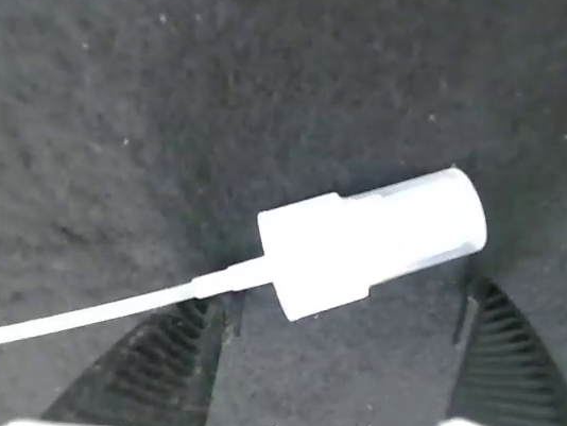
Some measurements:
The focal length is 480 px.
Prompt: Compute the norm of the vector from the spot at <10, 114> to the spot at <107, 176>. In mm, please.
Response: ~20 millimetres

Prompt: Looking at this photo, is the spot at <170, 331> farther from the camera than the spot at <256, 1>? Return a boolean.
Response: True

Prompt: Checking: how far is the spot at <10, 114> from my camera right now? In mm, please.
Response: I'd say 86 millimetres.

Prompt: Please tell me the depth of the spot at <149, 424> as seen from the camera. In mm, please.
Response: Somewhere near 82 millimetres.

